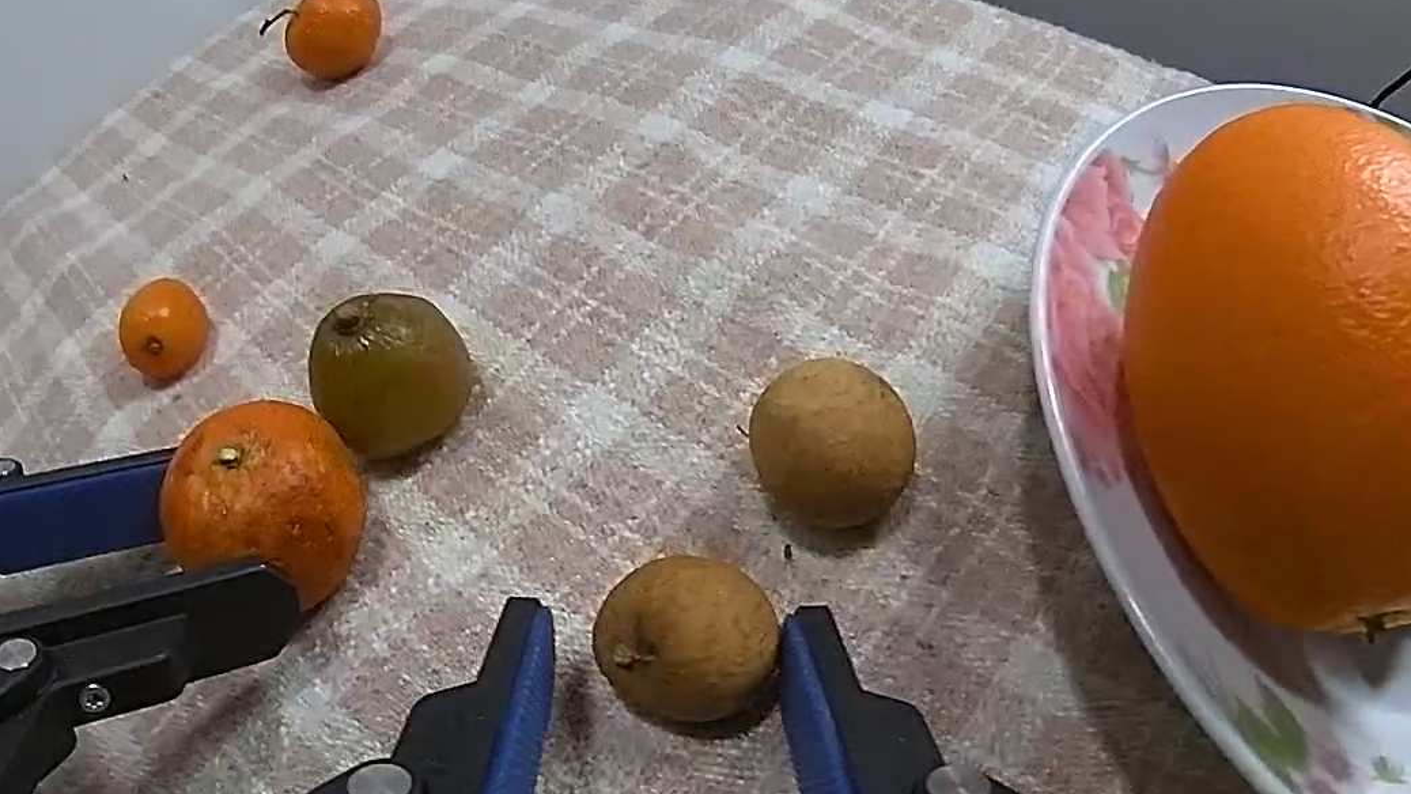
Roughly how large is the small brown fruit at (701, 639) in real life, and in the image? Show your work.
True size ≈ 2.7 cm
Edge pixels: (593, 639), (778, 639)
Size in the image = 778 − 593 = 185 px
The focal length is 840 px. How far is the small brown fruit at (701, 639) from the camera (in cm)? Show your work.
Depth = focal length × true size ÷ size in the image = 840 × 2.7 ÷ 185 = 12.3 cm
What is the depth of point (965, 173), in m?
0.190
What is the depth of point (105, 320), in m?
0.211
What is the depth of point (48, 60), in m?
0.275
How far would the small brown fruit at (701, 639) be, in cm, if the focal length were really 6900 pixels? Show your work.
Depth = focal length × true size ÷ size in the image = 6900 × 2.7 ÷ 185 = 100.7 cm
